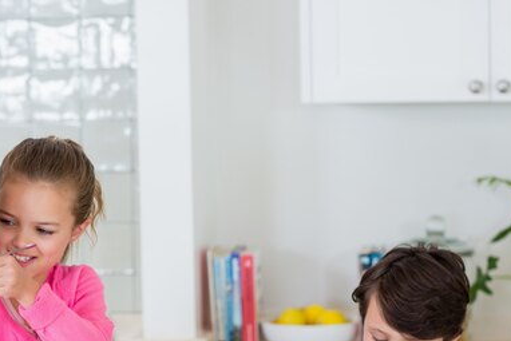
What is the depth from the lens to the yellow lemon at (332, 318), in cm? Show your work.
Edge pixels: (316, 321), (348, 319)
Actual size across the view: about 9.2 cm
Size in the image = sqrt((348 - 316)^2 + (321 - 319)^2) = 32 px
Focal length: about 1180 px
Distance = focal length * actual size / size in the image = 1180 * 9.2 / 32 = 339.2 cm
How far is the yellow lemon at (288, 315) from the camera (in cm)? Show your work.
Edge pixels: (274, 321), (306, 321)
Actual size across the view: about 9.1 cm
Size in the image = 306 - 274 = 32 px
Distance = focal length * actual size / size in the image = 1180 * 9.1 / 32 = 335.6 cm
